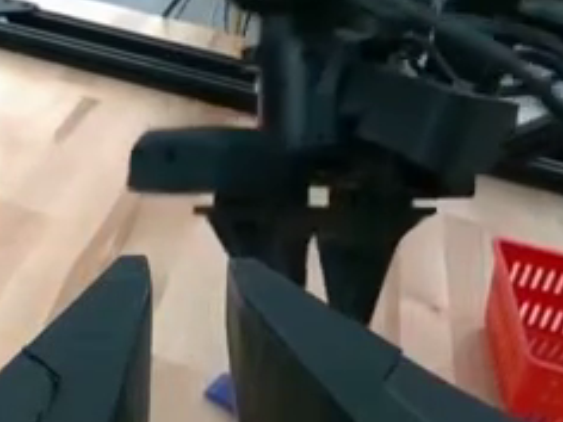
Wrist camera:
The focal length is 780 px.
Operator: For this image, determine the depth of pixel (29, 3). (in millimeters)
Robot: About 747 mm from the camera.
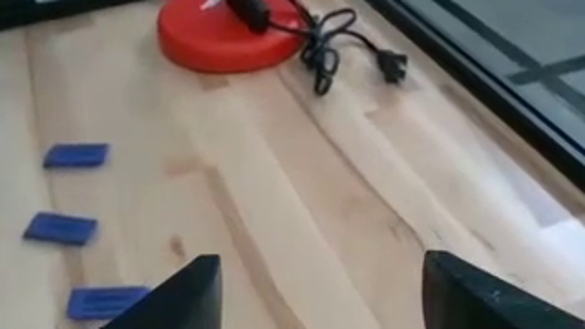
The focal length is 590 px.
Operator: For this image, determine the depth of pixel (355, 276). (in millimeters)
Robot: About 372 mm from the camera.
